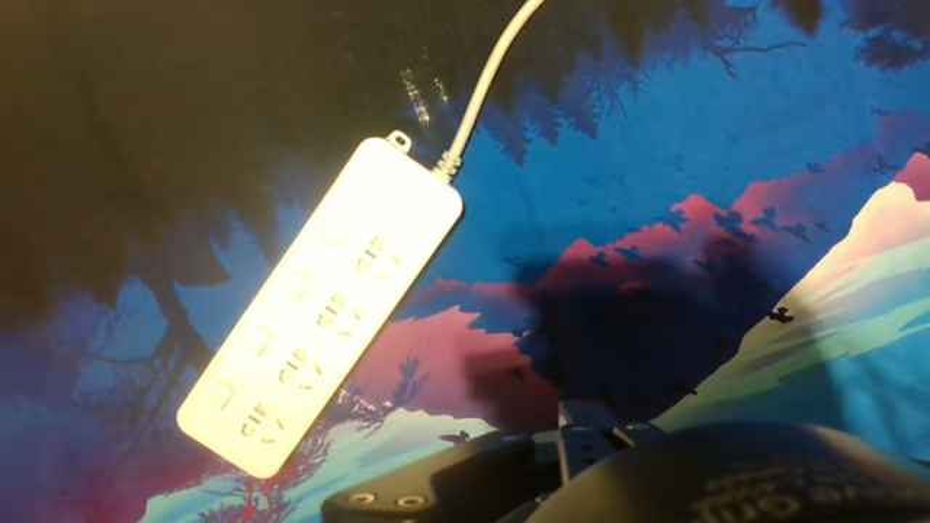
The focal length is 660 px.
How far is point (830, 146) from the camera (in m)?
0.415
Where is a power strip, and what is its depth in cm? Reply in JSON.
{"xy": [324, 302], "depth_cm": 40.9}
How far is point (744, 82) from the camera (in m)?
0.408
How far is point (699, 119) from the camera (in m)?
0.412
